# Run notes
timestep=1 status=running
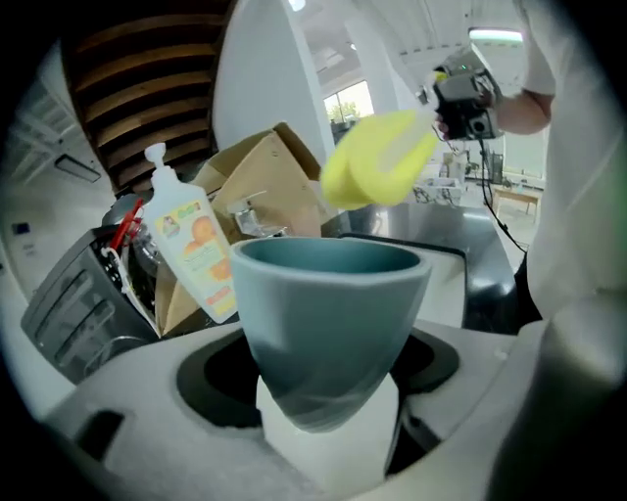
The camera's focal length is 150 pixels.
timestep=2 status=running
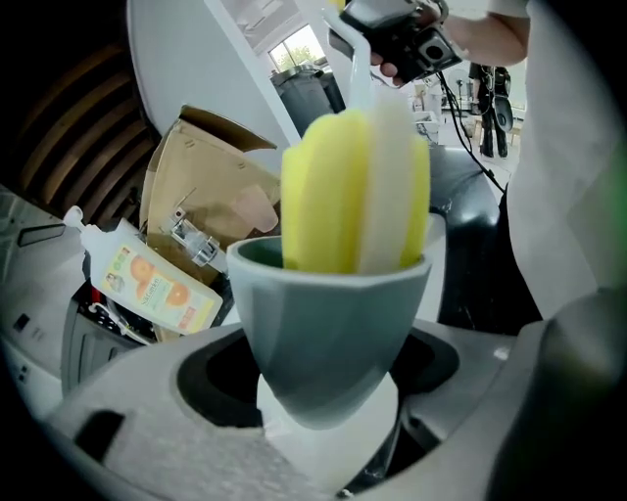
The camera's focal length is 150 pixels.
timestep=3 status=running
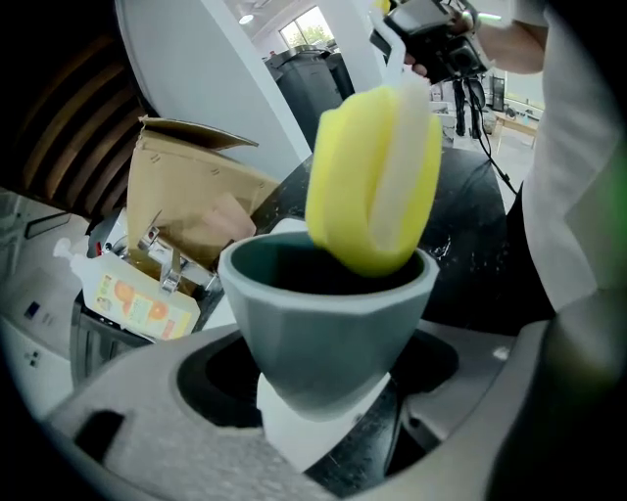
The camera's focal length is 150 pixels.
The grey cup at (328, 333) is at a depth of 4.1 centimetres.
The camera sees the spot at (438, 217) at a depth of 16.2 centimetres.
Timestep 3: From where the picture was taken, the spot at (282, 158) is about 72.9 centimetres away.
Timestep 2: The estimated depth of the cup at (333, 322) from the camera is 4.5 centimetres.
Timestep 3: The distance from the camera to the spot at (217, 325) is 23.6 centimetres.
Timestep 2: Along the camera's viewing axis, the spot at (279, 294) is 4.4 centimetres out.
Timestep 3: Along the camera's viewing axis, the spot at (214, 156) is 24.3 centimetres out.
